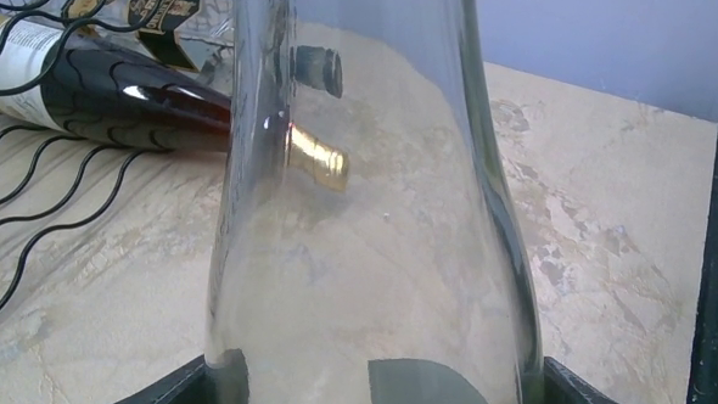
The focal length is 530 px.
Input: Is the bottle at (108,96) positioned less than 60 cm from the arm's fingertips? Write 1 for yes and 0 for no.
Output: 1
Input: How far is it, along the gripper's heading, from the fingertips to the white label at (33,38) in cm? A rough figure will do.
Output: about 30 cm
Input: sideways offset the white label at (33,38) vs gripper
Answer in cm. A rough figure will do.
Output: left: 27 cm
